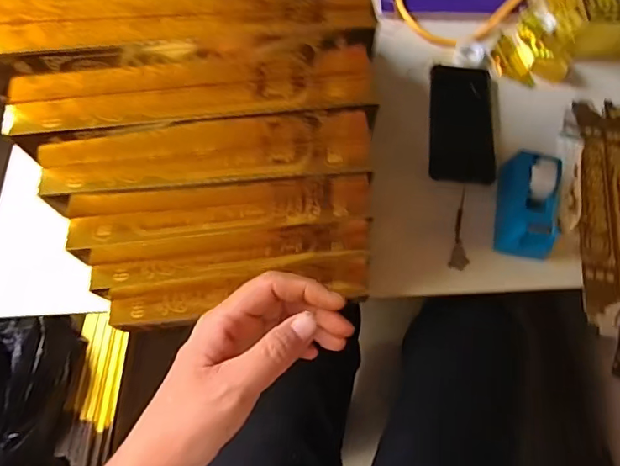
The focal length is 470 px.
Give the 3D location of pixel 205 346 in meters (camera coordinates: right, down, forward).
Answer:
(-0.060, 0.064, 0.285)

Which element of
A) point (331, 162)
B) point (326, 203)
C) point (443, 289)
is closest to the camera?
point (331, 162)

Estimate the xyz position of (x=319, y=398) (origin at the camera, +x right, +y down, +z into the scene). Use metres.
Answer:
(0.012, 0.173, 0.516)

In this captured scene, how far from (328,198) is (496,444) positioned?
345mm

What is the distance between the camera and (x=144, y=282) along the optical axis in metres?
0.410

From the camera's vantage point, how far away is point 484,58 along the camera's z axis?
59.5cm

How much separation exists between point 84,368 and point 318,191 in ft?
2.018

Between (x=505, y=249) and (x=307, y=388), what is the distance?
25.4cm

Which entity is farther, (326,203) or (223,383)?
(326,203)

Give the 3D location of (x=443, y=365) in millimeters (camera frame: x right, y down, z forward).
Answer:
(163, 158, 572)

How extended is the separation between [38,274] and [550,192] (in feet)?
1.818

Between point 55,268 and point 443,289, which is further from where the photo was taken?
point 55,268

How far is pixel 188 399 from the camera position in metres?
0.275

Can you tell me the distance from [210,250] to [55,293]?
9.65 inches

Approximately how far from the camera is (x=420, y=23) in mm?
612

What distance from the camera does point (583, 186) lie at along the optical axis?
52.9 cm

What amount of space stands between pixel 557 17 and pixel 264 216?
528mm

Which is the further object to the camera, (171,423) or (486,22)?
(486,22)

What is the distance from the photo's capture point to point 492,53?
60.2 cm

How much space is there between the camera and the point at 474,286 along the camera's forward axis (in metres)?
0.493

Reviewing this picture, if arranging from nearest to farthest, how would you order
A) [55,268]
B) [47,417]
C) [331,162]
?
[331,162] → [55,268] → [47,417]

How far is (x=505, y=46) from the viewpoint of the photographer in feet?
1.988

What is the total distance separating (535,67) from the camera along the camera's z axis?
0.578 m
